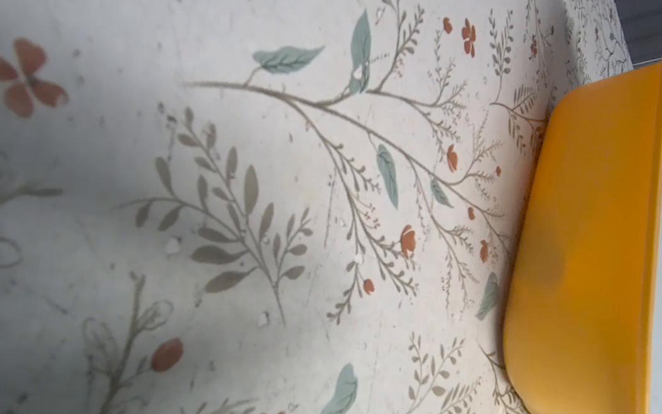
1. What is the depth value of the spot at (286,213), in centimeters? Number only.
12.1
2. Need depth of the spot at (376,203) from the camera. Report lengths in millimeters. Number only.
154
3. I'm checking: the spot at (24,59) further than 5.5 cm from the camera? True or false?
true
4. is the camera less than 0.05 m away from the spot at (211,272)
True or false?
false
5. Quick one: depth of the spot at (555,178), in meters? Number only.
0.252
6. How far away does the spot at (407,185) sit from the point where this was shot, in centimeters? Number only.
17.0
